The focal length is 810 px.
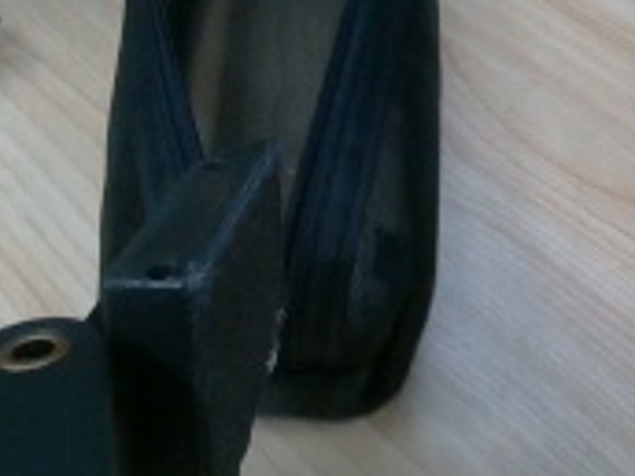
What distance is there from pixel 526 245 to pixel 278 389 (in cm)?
8.3

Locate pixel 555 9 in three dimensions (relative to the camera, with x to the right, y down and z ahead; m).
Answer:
(0.084, -0.080, 0.269)

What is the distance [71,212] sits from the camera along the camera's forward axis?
23.6 centimetres

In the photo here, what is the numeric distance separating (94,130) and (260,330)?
176 mm

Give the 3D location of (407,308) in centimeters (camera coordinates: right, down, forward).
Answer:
(1.9, 1.4, 16.6)

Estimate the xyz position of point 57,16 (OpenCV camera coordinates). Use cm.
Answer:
(-8.8, -7.6, 27.9)

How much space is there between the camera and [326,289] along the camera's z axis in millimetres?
155

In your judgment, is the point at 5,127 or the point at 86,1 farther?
the point at 86,1

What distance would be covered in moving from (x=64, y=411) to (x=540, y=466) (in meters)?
0.148

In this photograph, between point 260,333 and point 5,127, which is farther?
point 5,127

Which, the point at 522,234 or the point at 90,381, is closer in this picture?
the point at 90,381

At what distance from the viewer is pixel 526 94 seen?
0.817 feet

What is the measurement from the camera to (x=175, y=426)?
0.254ft

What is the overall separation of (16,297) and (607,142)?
174 millimetres

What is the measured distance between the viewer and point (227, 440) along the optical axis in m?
0.082

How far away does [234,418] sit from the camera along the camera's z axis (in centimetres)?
8.4

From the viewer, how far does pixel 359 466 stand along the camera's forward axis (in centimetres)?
19.2

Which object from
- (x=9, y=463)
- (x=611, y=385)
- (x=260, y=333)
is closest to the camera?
(x=9, y=463)

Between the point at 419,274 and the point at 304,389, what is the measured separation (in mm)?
37

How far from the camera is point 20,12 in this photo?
0.922 feet

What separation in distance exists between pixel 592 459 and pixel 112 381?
0.149m

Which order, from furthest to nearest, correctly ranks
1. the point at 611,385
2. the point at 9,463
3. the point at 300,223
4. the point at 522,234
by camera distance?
the point at 522,234 → the point at 611,385 → the point at 300,223 → the point at 9,463

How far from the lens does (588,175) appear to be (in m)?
0.231
